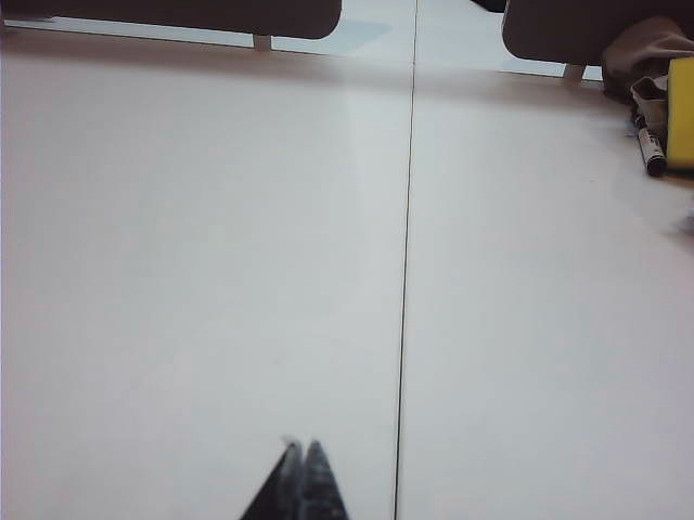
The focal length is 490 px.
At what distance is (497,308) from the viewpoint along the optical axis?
0.296 metres

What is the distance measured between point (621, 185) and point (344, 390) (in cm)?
32.8

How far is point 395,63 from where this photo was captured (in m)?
0.655

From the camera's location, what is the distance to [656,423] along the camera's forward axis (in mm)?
240

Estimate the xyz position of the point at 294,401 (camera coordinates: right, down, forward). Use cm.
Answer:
(-2.8, 6.8, 23.5)

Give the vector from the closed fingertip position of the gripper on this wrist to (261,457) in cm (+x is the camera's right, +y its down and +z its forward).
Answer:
(-3.0, 4.8, 11.6)

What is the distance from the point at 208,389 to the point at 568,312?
0.210 m

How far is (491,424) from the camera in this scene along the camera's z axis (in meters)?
0.233

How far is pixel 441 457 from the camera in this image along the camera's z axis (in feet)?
0.714

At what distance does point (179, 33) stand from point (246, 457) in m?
0.651

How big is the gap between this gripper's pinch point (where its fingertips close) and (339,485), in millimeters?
123

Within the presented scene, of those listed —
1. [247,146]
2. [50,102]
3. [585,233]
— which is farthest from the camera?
[50,102]

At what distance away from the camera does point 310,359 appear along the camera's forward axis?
0.838 ft

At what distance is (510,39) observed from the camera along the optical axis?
1.989 feet

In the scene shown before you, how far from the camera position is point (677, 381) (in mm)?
261

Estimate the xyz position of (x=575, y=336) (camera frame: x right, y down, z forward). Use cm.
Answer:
(12.7, 4.4, 28.2)

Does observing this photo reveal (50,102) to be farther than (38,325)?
Yes

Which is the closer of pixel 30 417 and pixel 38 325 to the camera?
pixel 30 417

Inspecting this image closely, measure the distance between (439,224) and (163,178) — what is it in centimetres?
21.7

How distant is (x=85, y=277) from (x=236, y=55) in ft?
1.421

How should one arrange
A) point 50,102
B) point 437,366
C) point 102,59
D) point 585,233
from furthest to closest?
point 102,59
point 50,102
point 585,233
point 437,366

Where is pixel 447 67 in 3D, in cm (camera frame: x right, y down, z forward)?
(12.4, -25.2, 65.2)

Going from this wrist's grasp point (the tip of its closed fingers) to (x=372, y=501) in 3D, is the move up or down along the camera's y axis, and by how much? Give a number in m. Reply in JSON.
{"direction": "down", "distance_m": 0.061}

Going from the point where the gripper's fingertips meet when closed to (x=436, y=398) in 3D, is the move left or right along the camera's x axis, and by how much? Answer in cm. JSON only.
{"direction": "right", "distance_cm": 5.0}

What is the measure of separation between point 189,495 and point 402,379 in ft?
0.359

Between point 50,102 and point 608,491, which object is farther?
point 50,102

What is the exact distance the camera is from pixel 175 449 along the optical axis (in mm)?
212
